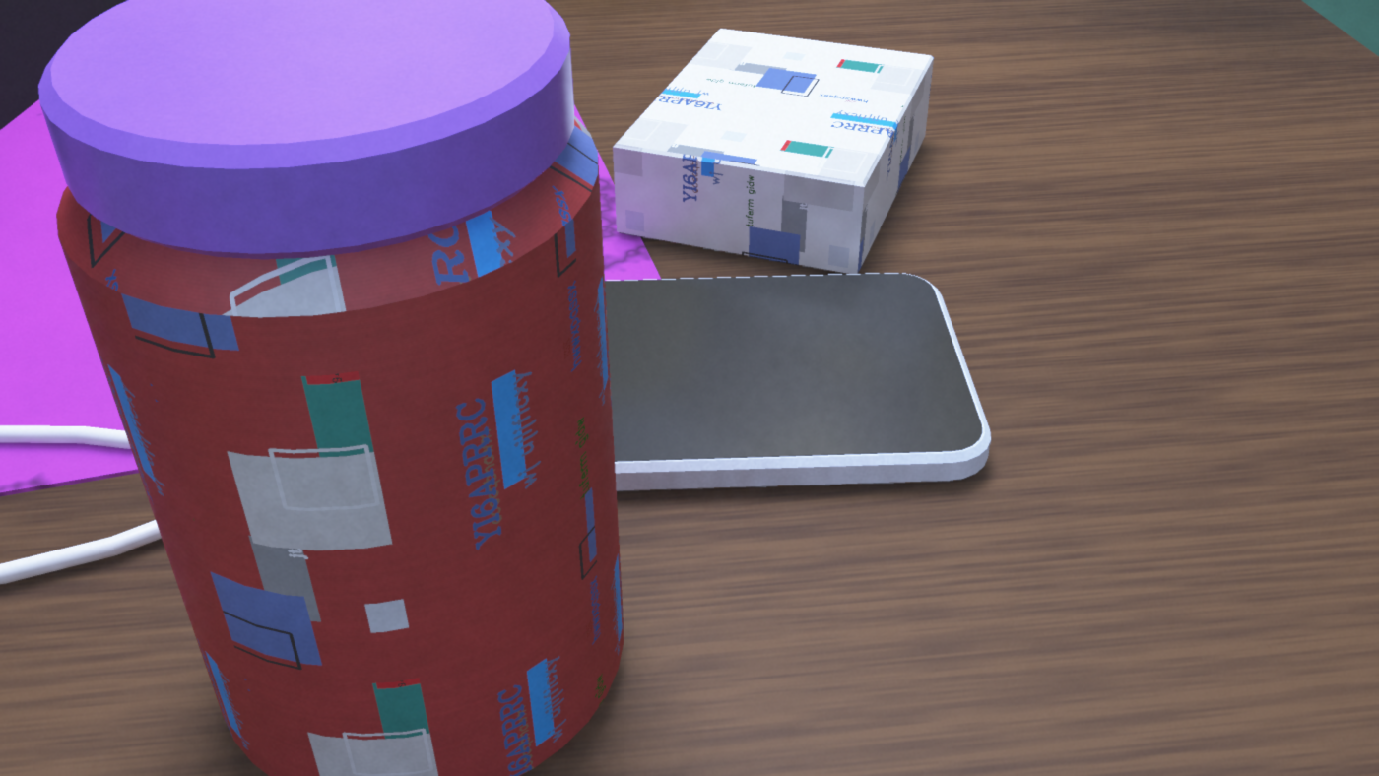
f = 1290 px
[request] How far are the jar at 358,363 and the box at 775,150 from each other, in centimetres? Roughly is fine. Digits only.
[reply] 21
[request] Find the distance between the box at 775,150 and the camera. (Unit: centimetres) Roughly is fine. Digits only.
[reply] 35
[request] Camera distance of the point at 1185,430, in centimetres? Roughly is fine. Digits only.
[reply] 30
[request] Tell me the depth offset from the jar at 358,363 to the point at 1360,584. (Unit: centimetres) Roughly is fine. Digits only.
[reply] 10
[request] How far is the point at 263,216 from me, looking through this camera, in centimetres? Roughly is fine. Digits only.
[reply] 15
